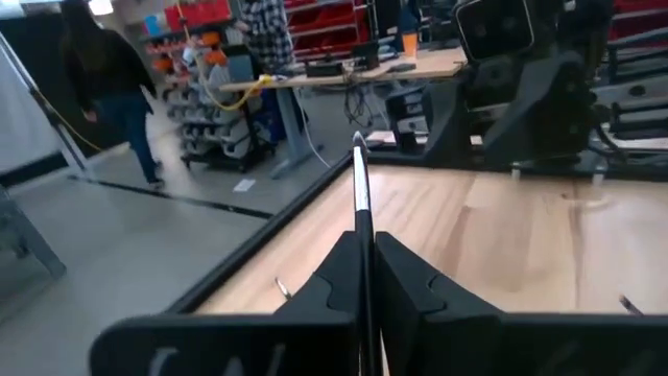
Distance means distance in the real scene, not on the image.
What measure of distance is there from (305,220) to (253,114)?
277.9cm

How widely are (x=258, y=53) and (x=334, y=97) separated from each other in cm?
220.9

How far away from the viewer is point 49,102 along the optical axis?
11.621 feet

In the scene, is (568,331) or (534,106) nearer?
(568,331)

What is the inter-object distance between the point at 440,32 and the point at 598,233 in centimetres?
219.9

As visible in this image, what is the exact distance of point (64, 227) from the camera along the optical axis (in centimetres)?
273.8

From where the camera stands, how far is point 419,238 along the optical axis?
46.0 centimetres

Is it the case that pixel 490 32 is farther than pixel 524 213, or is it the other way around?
pixel 524 213

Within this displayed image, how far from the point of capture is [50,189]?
12.020 ft

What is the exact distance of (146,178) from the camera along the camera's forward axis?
3.195m

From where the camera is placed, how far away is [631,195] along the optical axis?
0.454 metres

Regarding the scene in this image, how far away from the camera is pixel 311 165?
9.579ft

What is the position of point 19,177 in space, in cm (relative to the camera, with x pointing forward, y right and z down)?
(348.8, -330.6, -14.5)

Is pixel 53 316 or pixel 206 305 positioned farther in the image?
pixel 53 316

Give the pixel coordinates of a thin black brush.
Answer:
(359, 188)

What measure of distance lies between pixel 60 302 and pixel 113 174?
2199 mm

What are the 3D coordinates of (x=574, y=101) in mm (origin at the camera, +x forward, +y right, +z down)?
(192, 136, -51)

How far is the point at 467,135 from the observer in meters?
0.250
